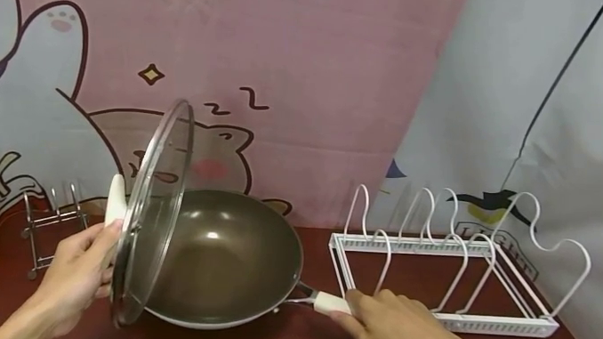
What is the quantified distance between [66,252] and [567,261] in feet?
2.316

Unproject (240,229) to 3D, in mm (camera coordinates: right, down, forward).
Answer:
(-112, 120, 763)

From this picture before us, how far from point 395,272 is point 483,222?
0.212m

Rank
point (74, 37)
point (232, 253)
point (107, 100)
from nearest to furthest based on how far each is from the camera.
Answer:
point (74, 37) → point (107, 100) → point (232, 253)

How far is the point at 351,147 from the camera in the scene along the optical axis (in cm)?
75.8

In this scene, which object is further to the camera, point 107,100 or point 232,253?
point 232,253

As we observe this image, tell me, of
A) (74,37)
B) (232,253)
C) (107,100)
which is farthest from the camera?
(232,253)

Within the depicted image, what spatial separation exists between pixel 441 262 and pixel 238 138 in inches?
17.60

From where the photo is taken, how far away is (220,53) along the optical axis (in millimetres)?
609

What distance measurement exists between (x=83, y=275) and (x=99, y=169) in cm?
35.7

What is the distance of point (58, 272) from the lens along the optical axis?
41.7 centimetres

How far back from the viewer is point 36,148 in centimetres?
69.5

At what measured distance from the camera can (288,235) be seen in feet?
2.594

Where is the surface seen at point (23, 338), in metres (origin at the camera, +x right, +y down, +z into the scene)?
(-0.267, 0.183, 0.379)

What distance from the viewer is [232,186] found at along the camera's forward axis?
817 mm

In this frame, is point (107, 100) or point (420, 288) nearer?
point (107, 100)

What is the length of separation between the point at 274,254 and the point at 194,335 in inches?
8.65

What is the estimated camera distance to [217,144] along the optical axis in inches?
28.90

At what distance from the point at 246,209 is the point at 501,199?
48.6 centimetres

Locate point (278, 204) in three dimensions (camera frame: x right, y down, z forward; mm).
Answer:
(-47, 76, 835)

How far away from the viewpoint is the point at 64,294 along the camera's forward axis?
40.7 cm

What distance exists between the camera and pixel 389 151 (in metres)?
0.773
